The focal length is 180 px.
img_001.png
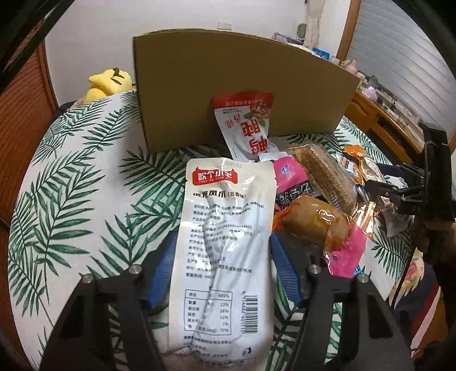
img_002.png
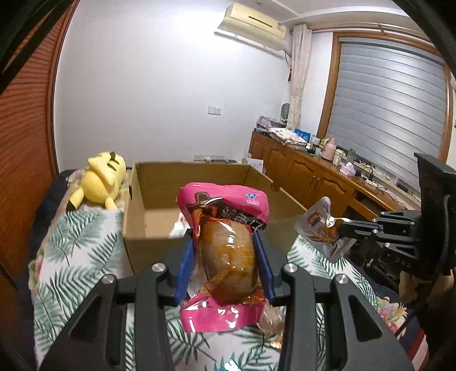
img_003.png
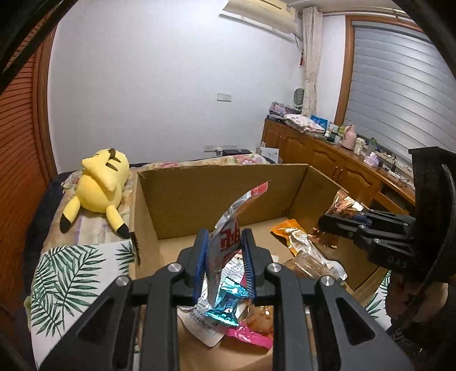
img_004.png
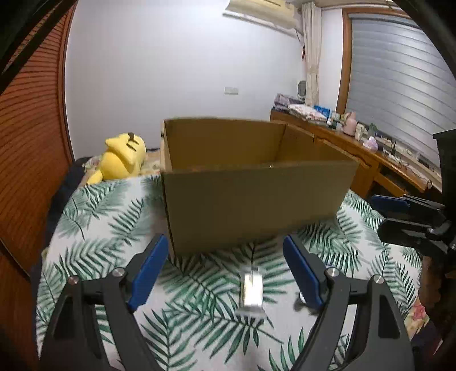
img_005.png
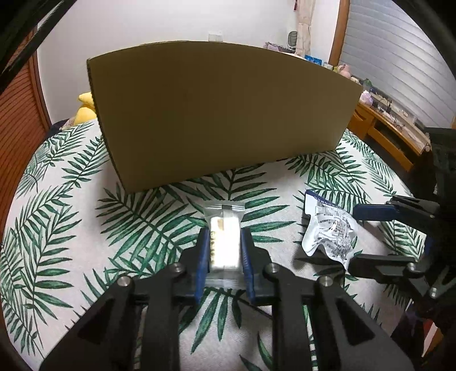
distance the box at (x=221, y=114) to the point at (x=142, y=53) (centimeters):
7.6
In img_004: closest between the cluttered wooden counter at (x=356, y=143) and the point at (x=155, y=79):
cluttered wooden counter at (x=356, y=143)
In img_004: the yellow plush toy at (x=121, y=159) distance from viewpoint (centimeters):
72.0
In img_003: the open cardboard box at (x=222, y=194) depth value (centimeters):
27.0
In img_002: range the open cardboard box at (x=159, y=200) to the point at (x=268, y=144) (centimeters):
186.3
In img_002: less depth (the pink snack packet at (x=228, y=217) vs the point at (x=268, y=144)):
pink snack packet at (x=228, y=217)
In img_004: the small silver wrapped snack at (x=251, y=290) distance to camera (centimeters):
16.5
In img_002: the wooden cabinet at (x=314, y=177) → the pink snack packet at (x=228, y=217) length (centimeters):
159.4
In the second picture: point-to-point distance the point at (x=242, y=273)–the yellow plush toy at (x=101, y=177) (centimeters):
88.7
